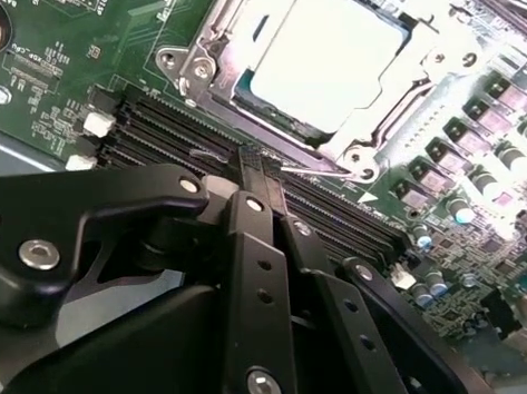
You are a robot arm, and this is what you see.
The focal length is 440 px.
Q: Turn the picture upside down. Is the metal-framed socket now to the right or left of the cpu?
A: Right.
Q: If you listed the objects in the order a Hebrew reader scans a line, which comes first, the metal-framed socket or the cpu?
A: The cpu.
